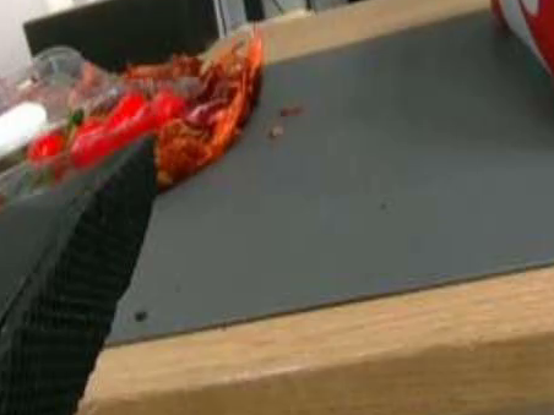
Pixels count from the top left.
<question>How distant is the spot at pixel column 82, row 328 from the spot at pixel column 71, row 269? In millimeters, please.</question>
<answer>8mm</answer>
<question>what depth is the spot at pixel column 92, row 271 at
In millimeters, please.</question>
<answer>99mm</answer>
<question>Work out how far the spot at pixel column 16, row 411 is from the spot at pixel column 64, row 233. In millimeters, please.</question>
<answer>21mm</answer>
